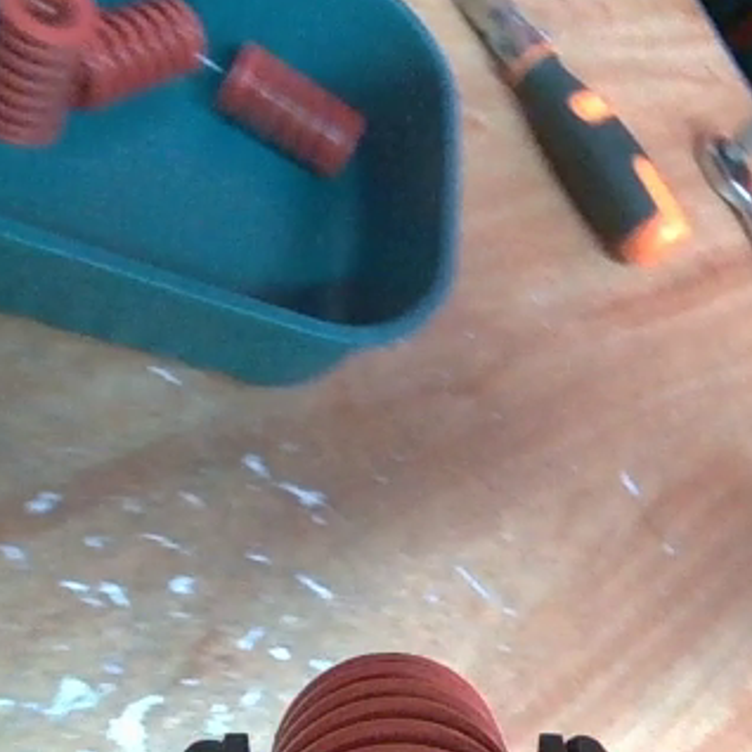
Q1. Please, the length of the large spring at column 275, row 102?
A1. 5.5 centimeters.

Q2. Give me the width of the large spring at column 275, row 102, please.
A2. 2.8 centimeters.

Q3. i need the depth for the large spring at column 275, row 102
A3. 35.1 centimeters.

